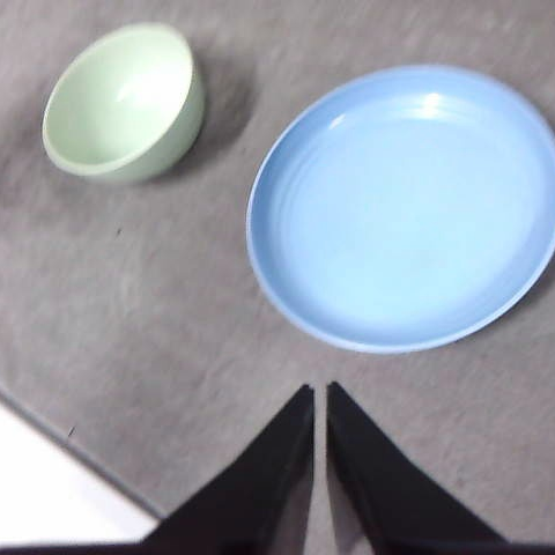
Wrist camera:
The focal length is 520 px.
(1) If the end effector travels 30 cm straight along where it's pointed, does it stop short of the blue plate located at x=407, y=208?
Solution: nope
(2) Are my fingertips within 60 cm of the green bowl located at x=125, y=106?
Solution: yep
(3) Looking at this frame, should the TCP go left to align with the blue plate located at x=407, y=208?
Solution: nope
